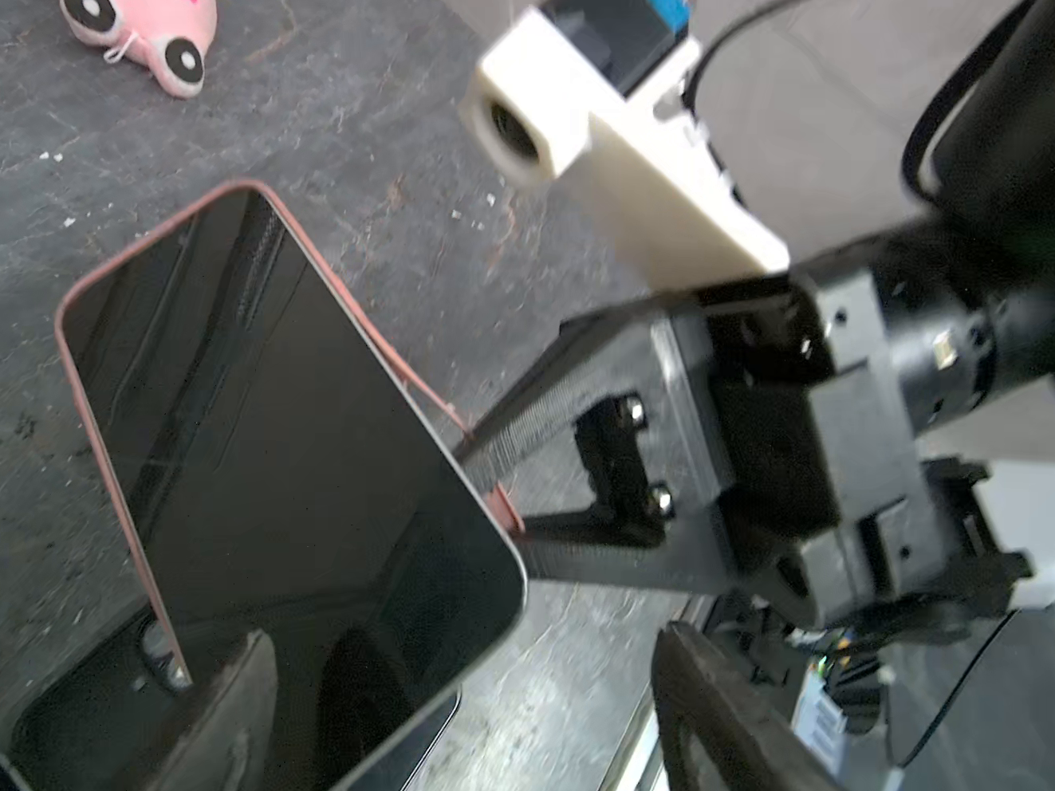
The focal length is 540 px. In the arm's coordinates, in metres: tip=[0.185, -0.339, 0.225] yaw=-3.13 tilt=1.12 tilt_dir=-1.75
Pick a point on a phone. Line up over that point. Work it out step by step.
Phone: pixel (311, 528)
Where the gripper would land: (423, 684)
Error right in the image: about -0.027 m
Error up in the image: about 0.030 m
Image right, in the arm's axes = (cos(yaw), sin(yaw)) = (cos(-3.13), sin(-3.13)) = (-1.000, -0.012)
Image up, in the arm's axes = (-sin(yaw), cos(yaw)) = (0.012, -1.000)
Move = error right * image right + error up * image up = -0.027 * (-1.000, -0.012) + 0.030 * (0.012, -1.000) = (0.027, -0.030) m
Goal = tip + move = (0.185, -0.339) + (0.027, -0.030) = (0.212, -0.369) m
Distance to move = sqrt(0.027^2 + (-0.030)^2) = 0.040 m
Lined up before the move (within 0.02 m)? 0.040 >= 0.02, so no
